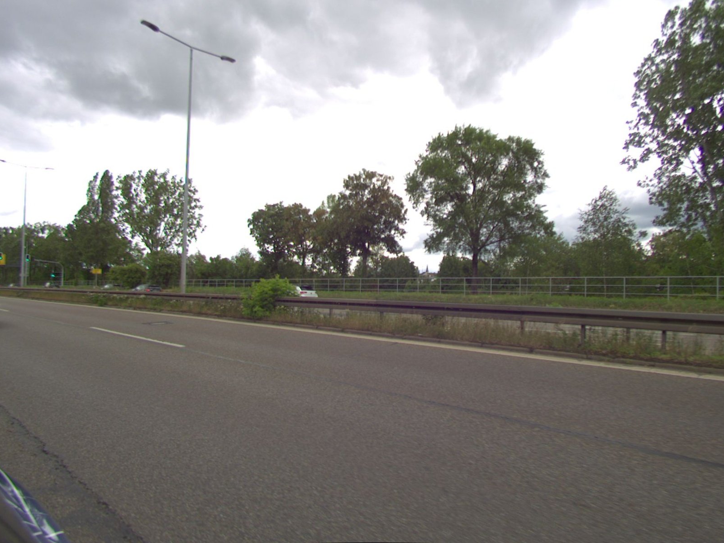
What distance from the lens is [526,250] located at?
123 feet

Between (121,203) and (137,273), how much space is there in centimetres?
1097

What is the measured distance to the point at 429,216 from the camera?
35.4 metres

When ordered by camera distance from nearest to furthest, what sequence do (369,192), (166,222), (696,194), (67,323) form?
(67,323), (696,194), (369,192), (166,222)

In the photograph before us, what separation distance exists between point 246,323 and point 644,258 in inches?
1202

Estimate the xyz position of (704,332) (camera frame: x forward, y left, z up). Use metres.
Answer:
(7.61, -5.90, -1.03)

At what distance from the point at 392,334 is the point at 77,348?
677cm

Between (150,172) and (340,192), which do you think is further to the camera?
(150,172)

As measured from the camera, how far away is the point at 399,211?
1598 inches

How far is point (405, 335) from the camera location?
10.3 metres

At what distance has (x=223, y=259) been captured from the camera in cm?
6787

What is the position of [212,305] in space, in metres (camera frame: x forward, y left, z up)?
(17.83, 5.80, -1.29)

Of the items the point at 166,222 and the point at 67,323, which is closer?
the point at 67,323

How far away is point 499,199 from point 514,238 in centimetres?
313

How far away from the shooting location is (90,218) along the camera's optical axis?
80728 mm

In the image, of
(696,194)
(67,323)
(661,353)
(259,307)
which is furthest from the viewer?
(696,194)

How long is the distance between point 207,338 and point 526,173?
3005cm

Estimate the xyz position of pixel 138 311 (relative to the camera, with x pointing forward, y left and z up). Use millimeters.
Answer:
(20569, 10001, -1730)

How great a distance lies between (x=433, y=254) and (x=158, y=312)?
27637mm

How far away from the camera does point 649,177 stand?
30.5 metres

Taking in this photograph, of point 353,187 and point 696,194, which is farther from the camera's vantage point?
point 353,187

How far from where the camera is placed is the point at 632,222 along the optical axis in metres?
33.0

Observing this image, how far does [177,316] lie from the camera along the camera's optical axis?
56.0 ft
